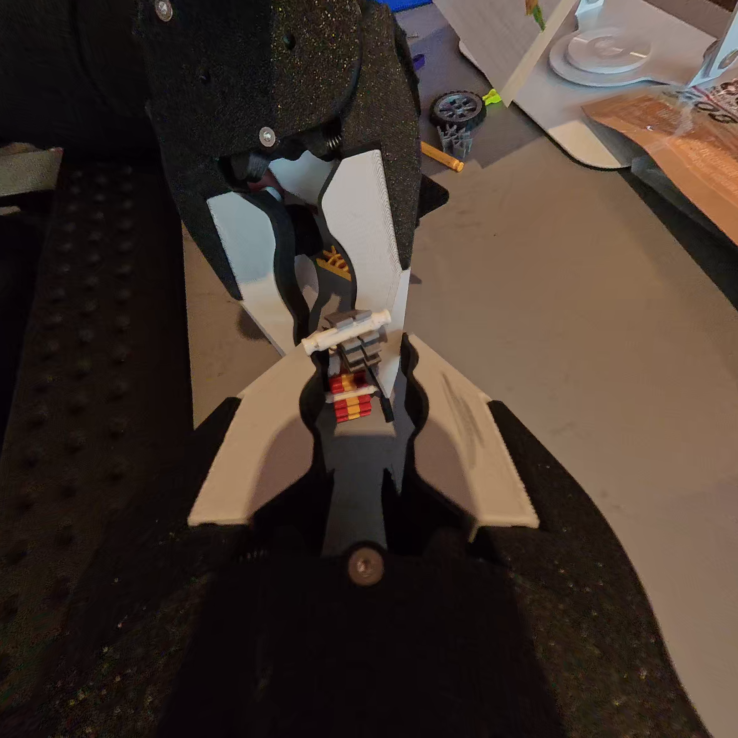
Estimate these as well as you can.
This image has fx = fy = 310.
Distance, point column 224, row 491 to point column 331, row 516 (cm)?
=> Roughly 9.7 centimetres.
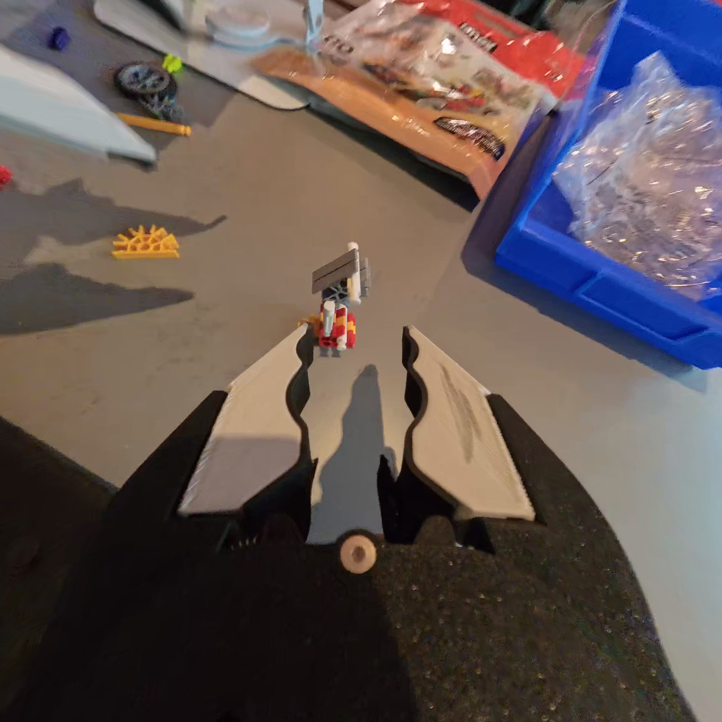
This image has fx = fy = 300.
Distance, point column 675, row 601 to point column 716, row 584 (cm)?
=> Roughly 3.4 centimetres.
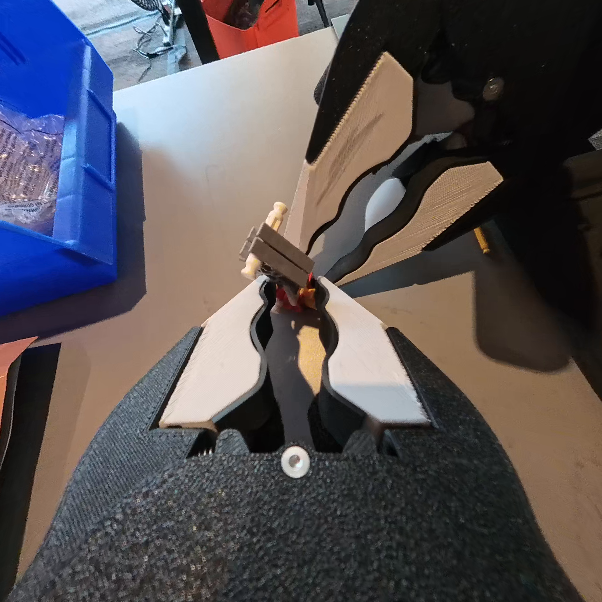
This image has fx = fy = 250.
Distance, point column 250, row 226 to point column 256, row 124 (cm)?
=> Roughly 10.7 centimetres.
